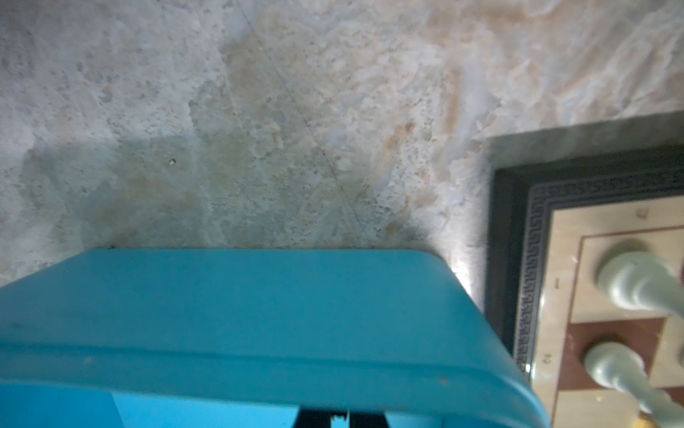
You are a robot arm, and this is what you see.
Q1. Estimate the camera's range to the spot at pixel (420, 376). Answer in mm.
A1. About 48mm from the camera.

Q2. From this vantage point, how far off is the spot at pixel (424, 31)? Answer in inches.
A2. Approximately 3.1in.

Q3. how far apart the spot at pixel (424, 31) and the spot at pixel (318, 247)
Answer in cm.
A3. 8.2cm or so.

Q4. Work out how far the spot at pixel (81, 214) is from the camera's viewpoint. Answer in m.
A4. About 0.107m from the camera.

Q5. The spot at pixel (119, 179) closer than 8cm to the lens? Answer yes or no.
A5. No.

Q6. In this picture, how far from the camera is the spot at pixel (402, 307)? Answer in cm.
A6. 6.6cm or so.

